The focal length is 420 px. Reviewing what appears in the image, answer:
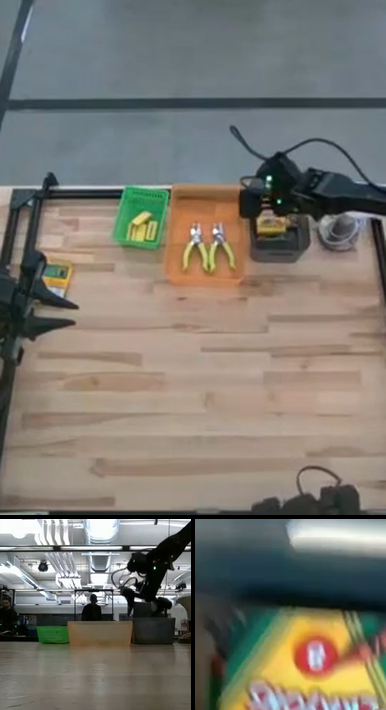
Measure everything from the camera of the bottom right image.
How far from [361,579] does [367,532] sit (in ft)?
0.071

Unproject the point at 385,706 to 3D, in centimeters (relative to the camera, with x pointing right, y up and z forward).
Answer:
(3.6, -3.6, 17.4)

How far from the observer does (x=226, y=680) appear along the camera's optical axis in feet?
0.581

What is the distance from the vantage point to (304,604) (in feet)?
0.615

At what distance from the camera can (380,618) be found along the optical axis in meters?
0.185

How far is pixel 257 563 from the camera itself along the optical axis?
0.534 ft

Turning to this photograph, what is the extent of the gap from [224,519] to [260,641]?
56 mm

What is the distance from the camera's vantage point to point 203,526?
0.145 meters

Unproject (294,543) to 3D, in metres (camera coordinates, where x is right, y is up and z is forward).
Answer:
(0.001, 0.024, 0.155)

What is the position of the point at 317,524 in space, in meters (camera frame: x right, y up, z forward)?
(0.008, 0.030, 0.154)

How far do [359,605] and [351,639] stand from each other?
14 mm

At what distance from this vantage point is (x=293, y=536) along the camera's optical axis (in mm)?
153

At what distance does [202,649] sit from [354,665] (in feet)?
0.213

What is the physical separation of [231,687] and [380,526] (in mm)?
82

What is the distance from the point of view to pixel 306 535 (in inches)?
6.05

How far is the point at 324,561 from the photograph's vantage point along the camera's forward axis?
0.537ft

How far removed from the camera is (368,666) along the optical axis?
0.178 meters
